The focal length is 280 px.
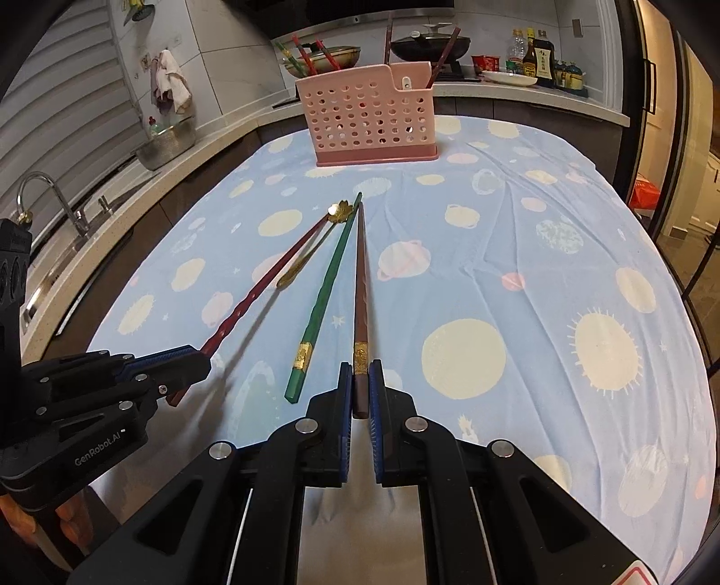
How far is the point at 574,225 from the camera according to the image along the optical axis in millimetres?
212

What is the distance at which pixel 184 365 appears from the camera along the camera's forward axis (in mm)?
131

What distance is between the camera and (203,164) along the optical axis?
24.45 inches

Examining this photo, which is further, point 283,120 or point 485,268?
point 283,120

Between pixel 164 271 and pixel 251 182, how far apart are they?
0.698 feet

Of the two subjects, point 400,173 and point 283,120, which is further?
point 283,120

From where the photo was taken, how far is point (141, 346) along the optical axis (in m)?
0.212

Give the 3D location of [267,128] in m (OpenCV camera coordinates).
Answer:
(-0.335, -0.625, 0.817)

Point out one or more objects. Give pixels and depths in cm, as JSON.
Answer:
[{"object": "basket", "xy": [369, 113], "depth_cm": 30.9}, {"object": "red chopstick", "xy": [265, 284], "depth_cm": 22.9}, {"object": "brown chopstick", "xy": [360, 279], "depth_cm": 19.9}, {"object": "spoon", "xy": [339, 210], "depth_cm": 27.0}, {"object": "green chopstick", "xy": [326, 288], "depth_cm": 21.2}]

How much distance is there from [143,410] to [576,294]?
0.893 ft

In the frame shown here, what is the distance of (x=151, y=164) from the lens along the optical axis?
669mm

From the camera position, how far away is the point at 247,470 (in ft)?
0.210

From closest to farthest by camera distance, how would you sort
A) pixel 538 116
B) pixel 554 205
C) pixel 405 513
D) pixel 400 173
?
pixel 405 513, pixel 554 205, pixel 400 173, pixel 538 116

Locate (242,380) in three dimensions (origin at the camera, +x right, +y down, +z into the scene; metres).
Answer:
(-0.081, 0.053, 0.171)

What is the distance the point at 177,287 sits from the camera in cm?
26.0

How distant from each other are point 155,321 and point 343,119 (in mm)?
343

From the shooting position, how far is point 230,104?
0.803 meters

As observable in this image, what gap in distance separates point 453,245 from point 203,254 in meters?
0.272
